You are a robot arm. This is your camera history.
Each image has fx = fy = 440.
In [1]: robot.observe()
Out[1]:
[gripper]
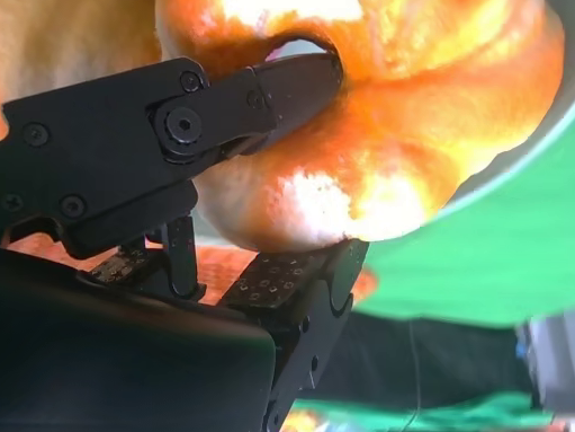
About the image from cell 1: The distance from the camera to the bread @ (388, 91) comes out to 0.102 m.
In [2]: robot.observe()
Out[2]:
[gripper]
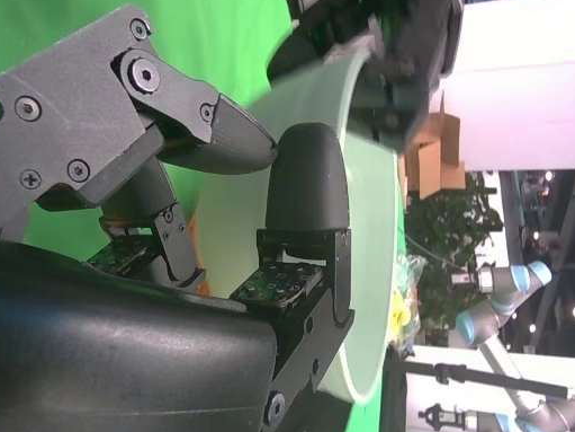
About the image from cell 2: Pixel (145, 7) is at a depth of 0.391 m.
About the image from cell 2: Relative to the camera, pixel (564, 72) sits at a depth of 2.443 m.
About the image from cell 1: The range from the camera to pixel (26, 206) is 0.066 m.
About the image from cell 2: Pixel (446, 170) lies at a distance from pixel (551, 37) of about 0.875 m.
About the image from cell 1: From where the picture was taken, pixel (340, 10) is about 0.094 m away.
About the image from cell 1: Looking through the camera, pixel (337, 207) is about 0.106 m away.
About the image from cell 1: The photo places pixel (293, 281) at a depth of 0.104 m.
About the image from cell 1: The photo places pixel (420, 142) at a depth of 0.102 m.
